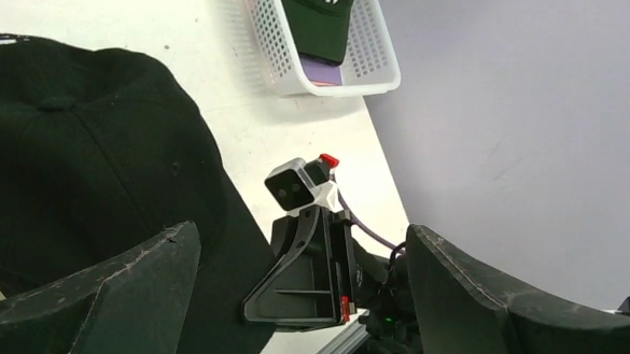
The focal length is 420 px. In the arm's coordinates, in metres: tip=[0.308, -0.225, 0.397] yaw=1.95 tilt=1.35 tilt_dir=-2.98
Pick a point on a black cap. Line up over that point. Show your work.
Black cap: pixel (100, 157)
Where the gripper would land: (37, 305)
Offset right in the picture ≈ -0.036 m (as if seen from straight overhead; perspective puts the point's pixel right of the landing spot)
Offset up in the picture ≈ 0.061 m
Picture right, in the arm's axes = (cos(yaw), sin(yaw)) = (cos(1.95), sin(1.95)) = (-0.370, 0.929)
Picture up, in the arm's axes = (-sin(yaw), cos(yaw)) = (-0.929, -0.370)
Move = offset right × picture right + offset up × picture up = -0.036 × (-0.370, 0.929) + 0.061 × (-0.929, -0.370) = (-0.043, -0.056) m
New position = tip + move = (0.308, -0.225) + (-0.043, -0.056) = (0.265, -0.281) m
Length of the move = √((-0.043)² + (-0.056)²) = 0.071 m
Lined up to begin with (within 0.02 m)? 0.071 ≥ 0.02, so no
